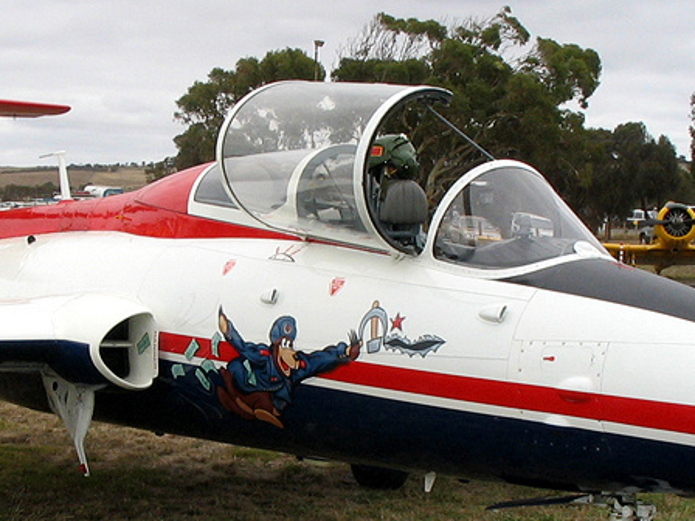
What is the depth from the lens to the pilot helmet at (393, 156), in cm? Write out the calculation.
Edges: (367, 160), (418, 160)
Real span across the line of sight ≈ 29.2 cm
Span in the image = 418 − 367 = 51 px
Focal length ≈ 1130 px
Depth = focal length × real span ÷ span in the image = 1130 × 29.2 ÷ 51 = 647.0 cm
